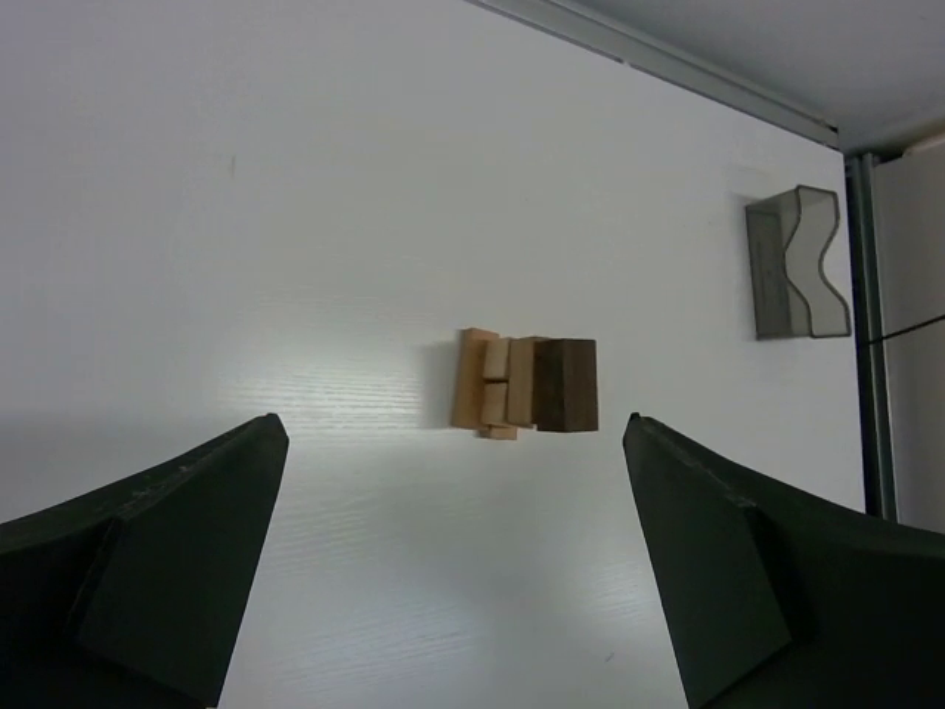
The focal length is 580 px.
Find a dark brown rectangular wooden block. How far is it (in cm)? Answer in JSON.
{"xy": [566, 362], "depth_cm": 36.8}
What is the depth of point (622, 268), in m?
0.540
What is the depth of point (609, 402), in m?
0.519
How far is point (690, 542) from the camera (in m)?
0.104
